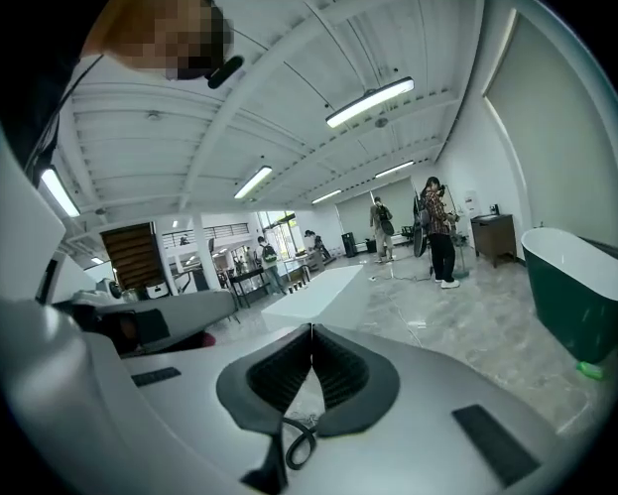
Between the surface at (282, 152) and the surface at (334, 304), which is nearer the lens? Of the surface at (334, 304) and the surface at (282, 152), the camera is closer to the surface at (334, 304).
Estimate depth: the surface at (272, 237). The picture puts the surface at (272, 237) at a depth of 5.15 m.
Checking: how far is the surface at (237, 194) from my camera right now? The distance from the camera to the surface at (237, 194) is 2.91 m.
Which is nearer in depth, the surface at (334, 129) or the surface at (199, 171)? Comparing the surface at (334, 129) and the surface at (199, 171), the smaller distance from the camera belongs to the surface at (199, 171).
depth of the surface at (282, 316) Measured from the camera, the surface at (282, 316) is 1.33 m away.
How far is the surface at (199, 171) located from the surface at (282, 316)? The surface at (282, 316) lies at a distance from the surface at (199, 171) of about 2.37 m.
